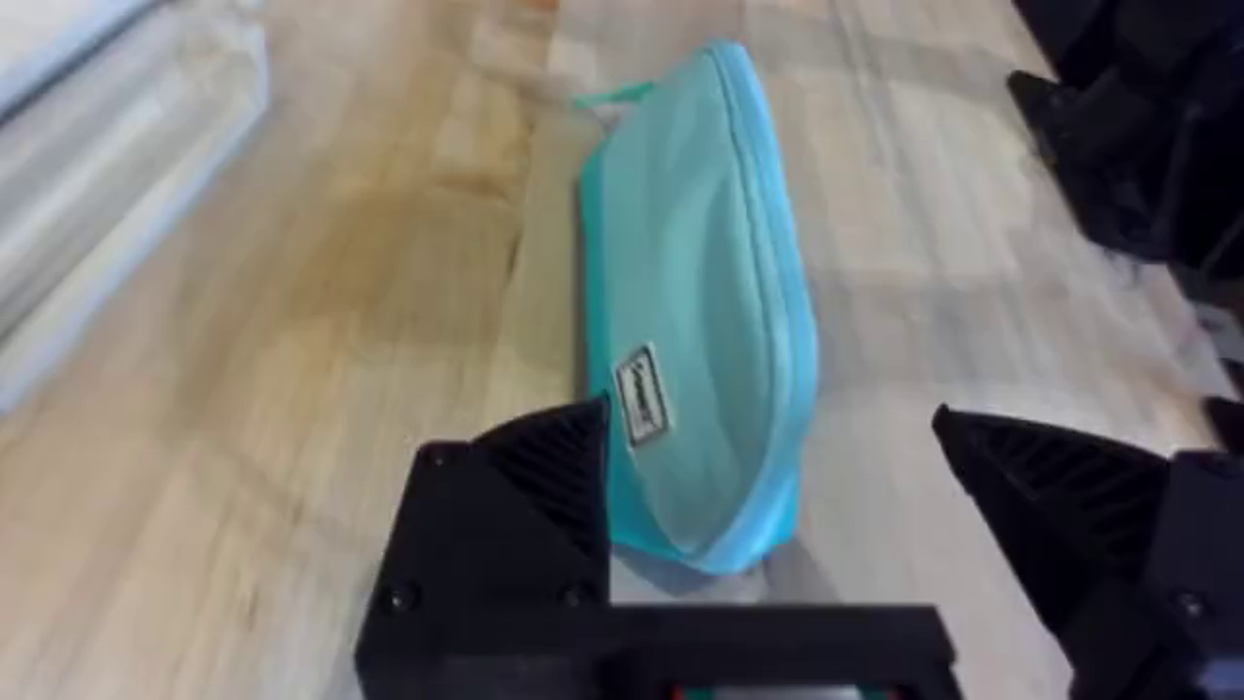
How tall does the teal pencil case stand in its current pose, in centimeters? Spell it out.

eleven centimetres

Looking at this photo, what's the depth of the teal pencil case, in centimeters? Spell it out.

twenty-two centimetres

